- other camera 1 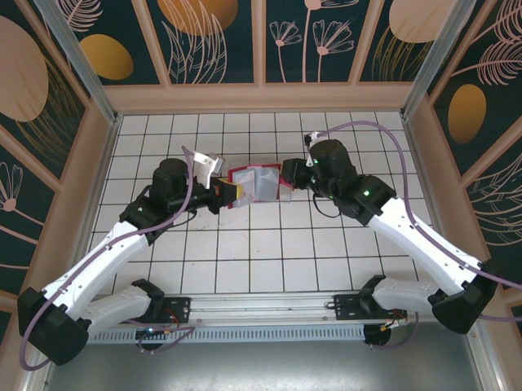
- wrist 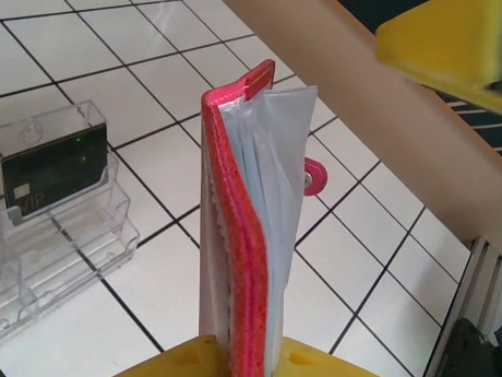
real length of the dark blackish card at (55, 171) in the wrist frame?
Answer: About 80 millimeters.
